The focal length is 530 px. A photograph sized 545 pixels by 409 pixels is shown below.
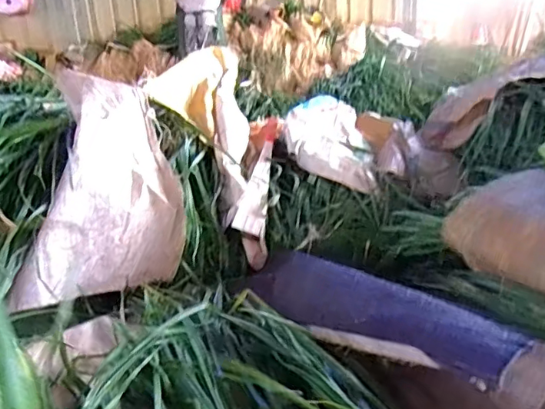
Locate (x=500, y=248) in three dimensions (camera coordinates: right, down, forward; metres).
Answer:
(0.274, 0.053, 0.653)

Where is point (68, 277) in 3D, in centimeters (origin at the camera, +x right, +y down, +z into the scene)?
(-35.5, 12.8, 91.0)

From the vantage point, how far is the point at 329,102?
1355 millimetres

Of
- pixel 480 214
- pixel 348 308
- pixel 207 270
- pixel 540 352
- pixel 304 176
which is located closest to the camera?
pixel 540 352

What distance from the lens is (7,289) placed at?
855mm

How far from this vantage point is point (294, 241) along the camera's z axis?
0.988 m

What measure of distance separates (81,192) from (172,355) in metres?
0.419

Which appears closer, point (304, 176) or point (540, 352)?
point (540, 352)

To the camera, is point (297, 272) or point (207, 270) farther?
point (207, 270)

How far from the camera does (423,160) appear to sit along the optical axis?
3.714 feet

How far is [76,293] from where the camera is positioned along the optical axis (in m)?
0.915

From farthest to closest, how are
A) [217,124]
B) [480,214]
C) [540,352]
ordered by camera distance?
[217,124] > [480,214] > [540,352]

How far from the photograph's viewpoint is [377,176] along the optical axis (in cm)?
107.8

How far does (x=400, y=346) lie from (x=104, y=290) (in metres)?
0.589

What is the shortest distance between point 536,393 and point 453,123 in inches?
32.36

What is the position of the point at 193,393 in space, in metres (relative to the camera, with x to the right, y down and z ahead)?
(-0.086, 0.206, 0.576)

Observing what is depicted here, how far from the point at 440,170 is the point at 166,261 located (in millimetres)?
589

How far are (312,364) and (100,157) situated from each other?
0.587 metres

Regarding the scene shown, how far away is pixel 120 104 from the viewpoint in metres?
1.050

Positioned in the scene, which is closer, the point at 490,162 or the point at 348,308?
the point at 348,308

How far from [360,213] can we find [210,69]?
1.841 feet

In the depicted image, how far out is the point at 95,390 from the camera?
549mm

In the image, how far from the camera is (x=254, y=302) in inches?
27.28
